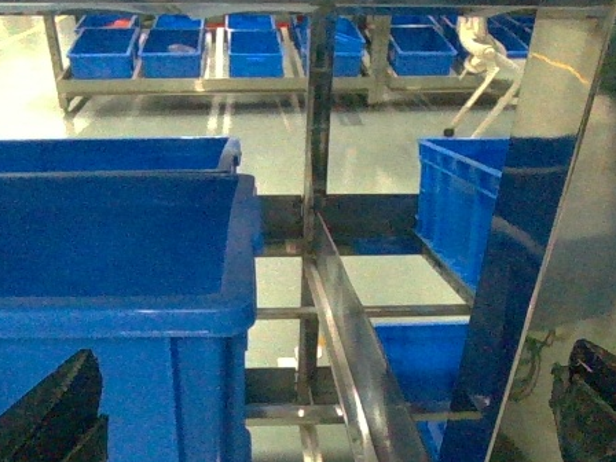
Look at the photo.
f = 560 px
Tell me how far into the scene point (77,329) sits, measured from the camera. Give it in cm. 25.1 cm.
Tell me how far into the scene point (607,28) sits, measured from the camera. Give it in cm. 13.3 cm.
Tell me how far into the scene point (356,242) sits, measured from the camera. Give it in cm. 98.2 cm.
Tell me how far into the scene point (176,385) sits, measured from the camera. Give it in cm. 27.9 cm.
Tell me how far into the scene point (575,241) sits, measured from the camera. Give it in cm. 16.0 cm.
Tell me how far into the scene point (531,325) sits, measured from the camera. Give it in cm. 17.3 cm.
